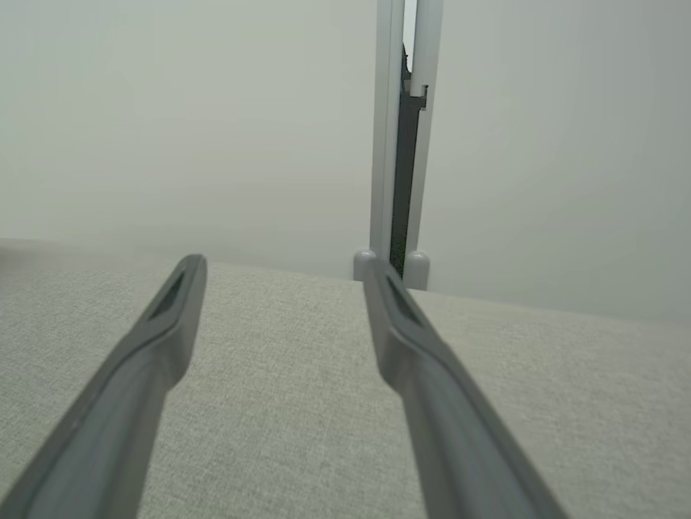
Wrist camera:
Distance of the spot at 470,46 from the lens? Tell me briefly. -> 52.9 centimeters from the camera.
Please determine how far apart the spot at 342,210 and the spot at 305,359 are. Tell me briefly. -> They're about 42.6 centimeters apart.
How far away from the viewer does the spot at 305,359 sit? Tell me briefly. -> Approximately 25.6 centimeters.
